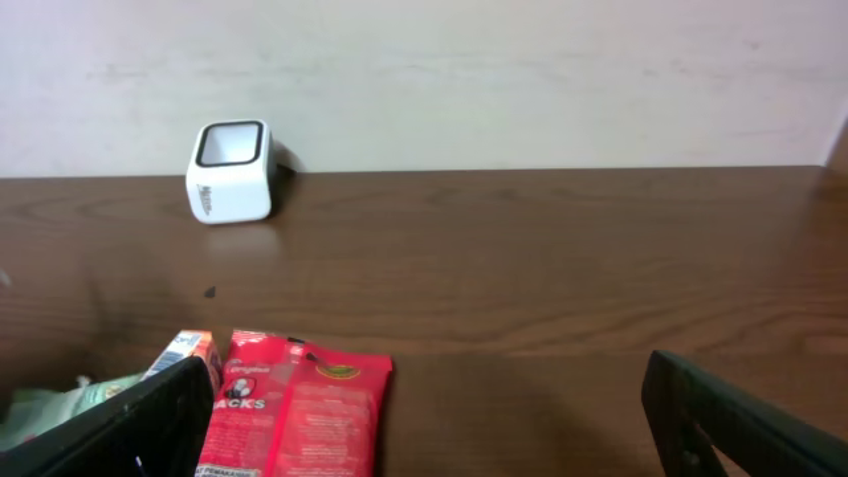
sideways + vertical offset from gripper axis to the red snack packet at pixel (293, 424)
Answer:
The gripper should go 6.9 cm left and 11.8 cm down.
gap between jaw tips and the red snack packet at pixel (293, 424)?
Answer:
16.7 cm from the fingertips.
